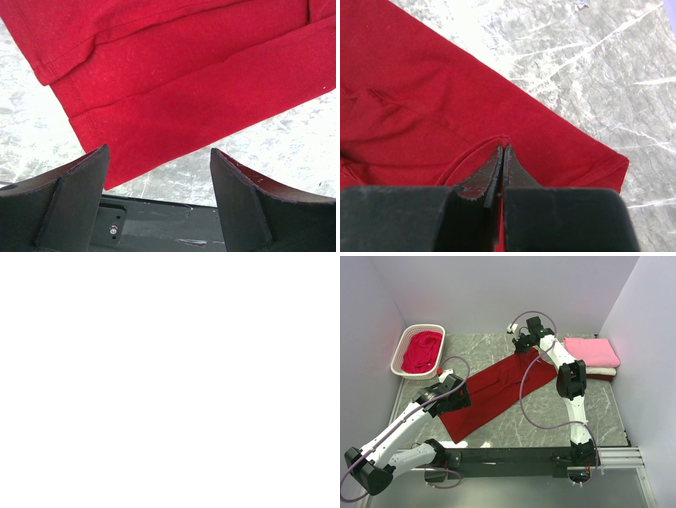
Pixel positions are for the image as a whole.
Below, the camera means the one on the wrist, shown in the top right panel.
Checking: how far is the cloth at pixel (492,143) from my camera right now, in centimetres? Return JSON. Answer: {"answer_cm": 22.9}
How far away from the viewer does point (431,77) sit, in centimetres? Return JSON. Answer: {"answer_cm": 22.0}
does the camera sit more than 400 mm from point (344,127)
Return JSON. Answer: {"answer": false}
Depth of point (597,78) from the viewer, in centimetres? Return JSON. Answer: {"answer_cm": 23.4}
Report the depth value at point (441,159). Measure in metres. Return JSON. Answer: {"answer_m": 0.228}
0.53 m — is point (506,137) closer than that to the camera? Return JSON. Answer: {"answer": true}
